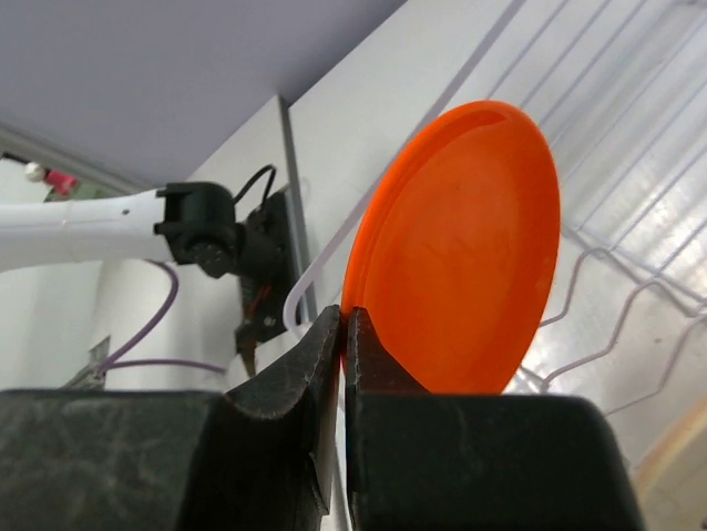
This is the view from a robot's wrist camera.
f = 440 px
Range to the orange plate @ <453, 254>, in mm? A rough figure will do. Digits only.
183
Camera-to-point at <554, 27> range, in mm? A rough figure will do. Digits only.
389
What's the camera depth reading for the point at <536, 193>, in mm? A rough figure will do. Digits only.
197
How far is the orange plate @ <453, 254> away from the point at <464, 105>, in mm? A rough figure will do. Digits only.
60
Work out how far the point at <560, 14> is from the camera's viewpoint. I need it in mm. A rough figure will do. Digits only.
388
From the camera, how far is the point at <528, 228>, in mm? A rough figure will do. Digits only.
204
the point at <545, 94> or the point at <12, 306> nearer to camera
point at <545, 94>
